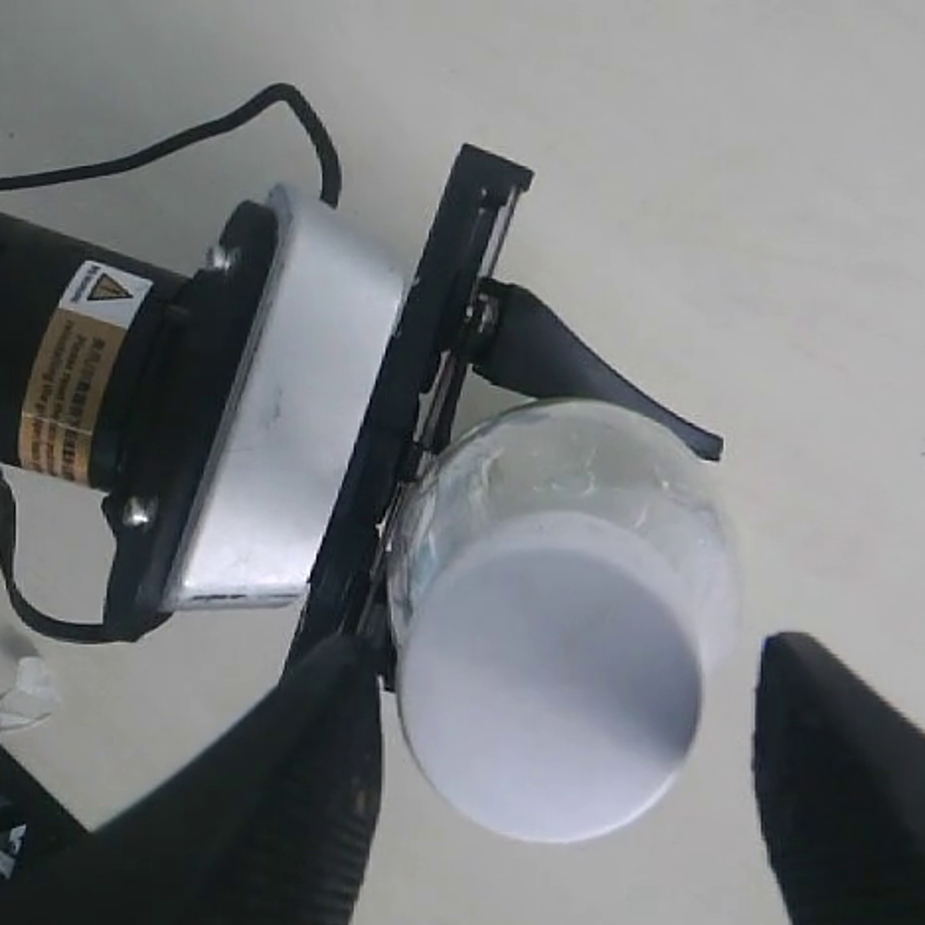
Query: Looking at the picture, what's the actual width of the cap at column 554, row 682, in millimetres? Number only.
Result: 39
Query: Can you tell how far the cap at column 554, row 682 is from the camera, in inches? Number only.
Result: 4.8
